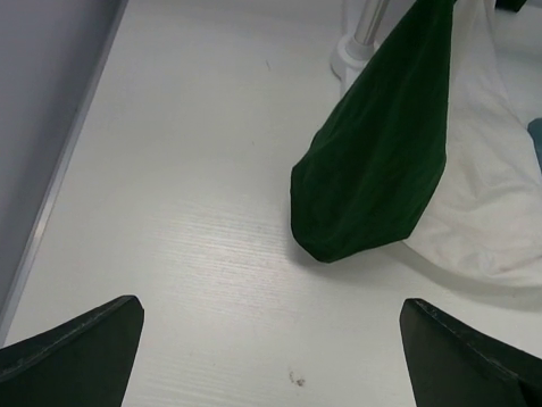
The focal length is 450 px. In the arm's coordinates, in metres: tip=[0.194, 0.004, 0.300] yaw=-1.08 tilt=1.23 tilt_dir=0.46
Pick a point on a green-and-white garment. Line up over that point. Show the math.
Green-and-white garment: at (381, 168)
Spot straight below the gripper: (253, 375)
Offset right in the image: about 0.096 m
Offset up in the image: about 0.153 m
Image right, in the arm's axes = (cos(yaw), sin(yaw)) = (cos(-1.08), sin(-1.08)) = (0.471, -0.882)
Image up, in the arm's axes = (-sin(yaw), cos(yaw)) = (0.882, 0.471)
Move = offset right * image right + offset up * image up = 0.096 * (0.471, -0.882) + 0.153 * (0.882, 0.471) = (0.180, -0.013) m
New position = tip + move = (0.194, 0.004) + (0.180, -0.013) = (0.374, -0.009) m
Distance to move = sqrt(0.180^2 + (-0.013)^2) = 0.180 m
Lined up before moving (within 0.02 m)? 0.180 >= 0.02, so no
